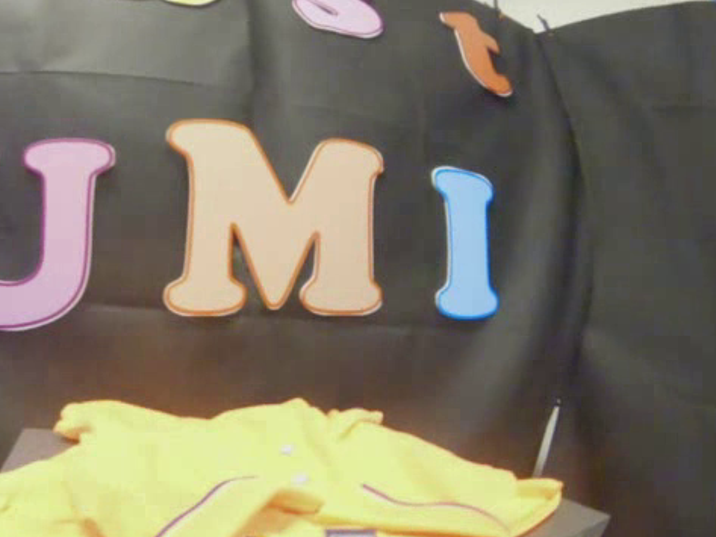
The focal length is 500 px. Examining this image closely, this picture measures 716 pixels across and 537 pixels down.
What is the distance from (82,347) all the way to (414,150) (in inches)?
26.53

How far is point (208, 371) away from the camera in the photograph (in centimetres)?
66.1

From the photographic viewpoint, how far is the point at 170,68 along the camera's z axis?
664 mm

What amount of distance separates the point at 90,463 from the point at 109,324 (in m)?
0.443

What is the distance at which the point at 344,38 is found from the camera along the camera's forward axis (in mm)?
854

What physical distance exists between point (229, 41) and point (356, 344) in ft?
1.943

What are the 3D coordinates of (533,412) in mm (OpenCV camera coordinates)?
(422, 326, 1031)

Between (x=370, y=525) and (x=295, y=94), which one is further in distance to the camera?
(x=295, y=94)

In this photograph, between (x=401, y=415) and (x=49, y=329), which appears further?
(x=401, y=415)

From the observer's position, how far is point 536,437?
3.439 feet

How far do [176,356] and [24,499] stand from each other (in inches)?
18.76

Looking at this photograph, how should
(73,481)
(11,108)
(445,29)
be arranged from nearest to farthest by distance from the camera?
(73,481)
(11,108)
(445,29)

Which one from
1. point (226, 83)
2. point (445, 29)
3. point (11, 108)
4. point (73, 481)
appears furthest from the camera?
point (445, 29)

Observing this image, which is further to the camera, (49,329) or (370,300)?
(370,300)

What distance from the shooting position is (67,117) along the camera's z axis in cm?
57.7

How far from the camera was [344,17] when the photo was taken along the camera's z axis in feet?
2.852

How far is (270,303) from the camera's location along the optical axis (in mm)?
705

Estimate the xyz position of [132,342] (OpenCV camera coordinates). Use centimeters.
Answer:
(-30.2, 11.4, 61.0)

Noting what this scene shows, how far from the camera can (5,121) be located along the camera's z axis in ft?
1.742

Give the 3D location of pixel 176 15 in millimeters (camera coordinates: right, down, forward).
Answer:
(-234, -487, 686)

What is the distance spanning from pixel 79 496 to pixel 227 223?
0.538m

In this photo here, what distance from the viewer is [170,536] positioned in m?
0.158

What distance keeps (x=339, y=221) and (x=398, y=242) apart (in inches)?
4.92
